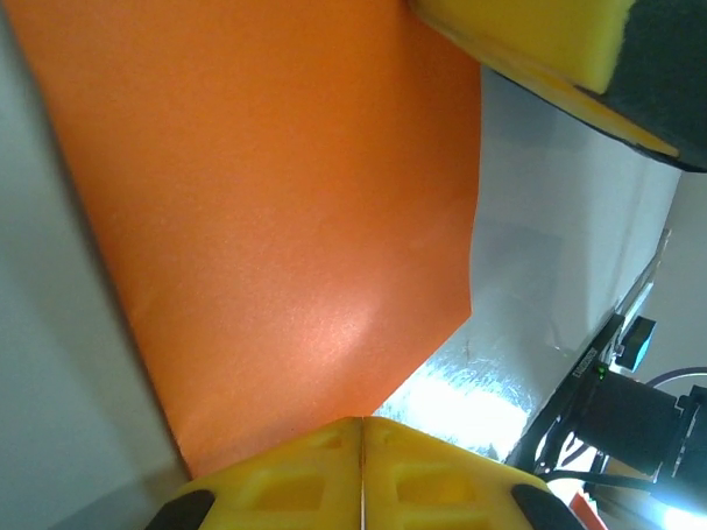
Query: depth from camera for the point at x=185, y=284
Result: It's about 2.8 in away.
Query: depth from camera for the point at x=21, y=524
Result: It's about 2.5 in away.
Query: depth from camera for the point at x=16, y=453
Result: It's about 2.4 in away.
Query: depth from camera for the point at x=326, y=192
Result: It's about 3.5 in away.
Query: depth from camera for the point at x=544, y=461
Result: It's about 12.6 in away.
